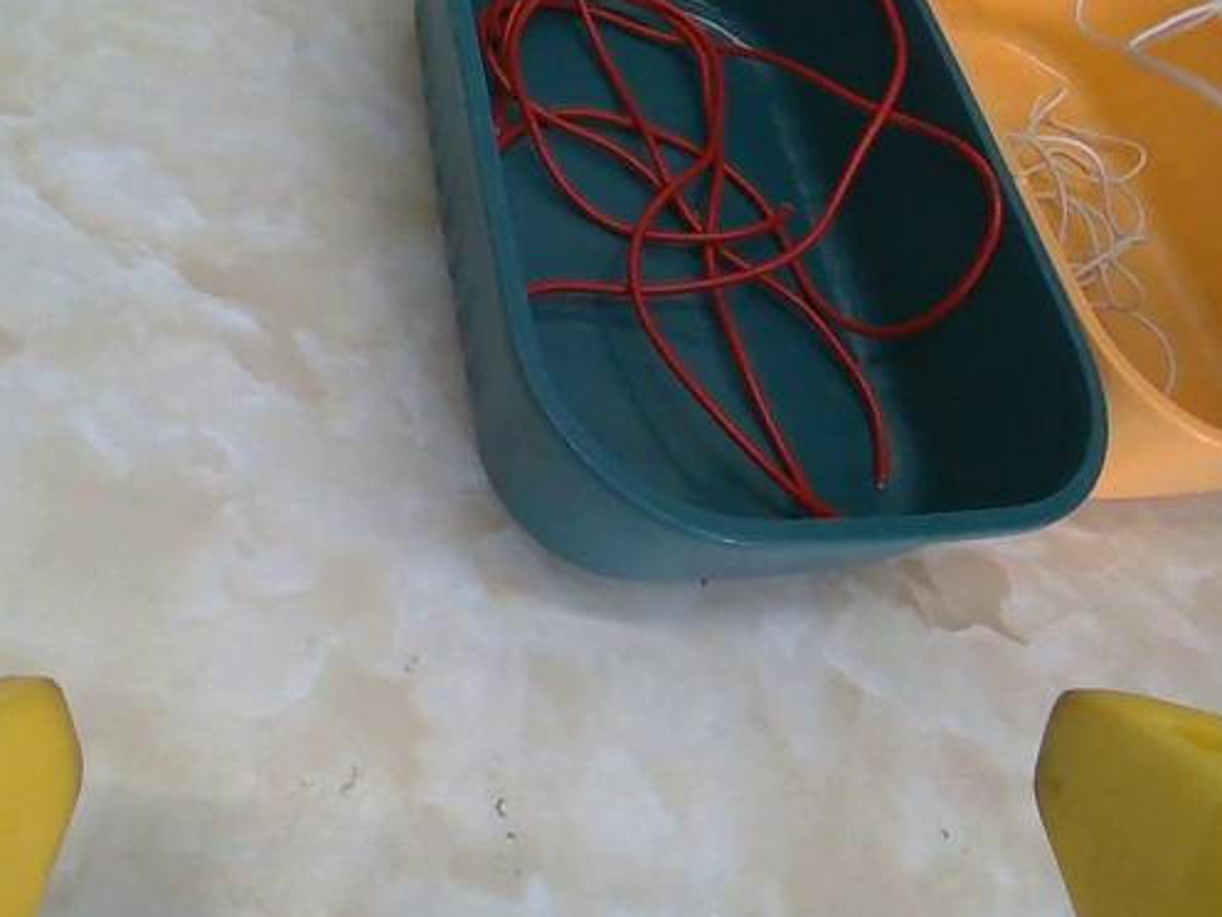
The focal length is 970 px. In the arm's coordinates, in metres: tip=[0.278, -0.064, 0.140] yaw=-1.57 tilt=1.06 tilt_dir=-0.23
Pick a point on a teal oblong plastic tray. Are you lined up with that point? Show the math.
Teal oblong plastic tray: at (607, 464)
Going straight down, the gripper lands at: (317, 860)
Gap right in the image: about 0.034 m
Gap up in the image: about 0.064 m
Image right, in the arm's axes = (cos(yaw), sin(yaw)) = (cos(-1.57), sin(-1.57)) = (0.001, -1.000)
Image up, in the arm's axes = (-sin(yaw), cos(yaw)) = (1.000, 0.001)
Move = gap right * image right + gap up * image up = 0.034 * (0.001, -1.000) + 0.064 * (1.000, 0.001) = (0.064, -0.034) m
New position = tip + move = (0.278, -0.064) + (0.064, -0.034) = (0.342, -0.098) m
Length of the move = sqrt(0.064^2 + (-0.034)^2) = 0.072 m
Lined up (within 0.02 m)? 0.072 >= 0.02, so no
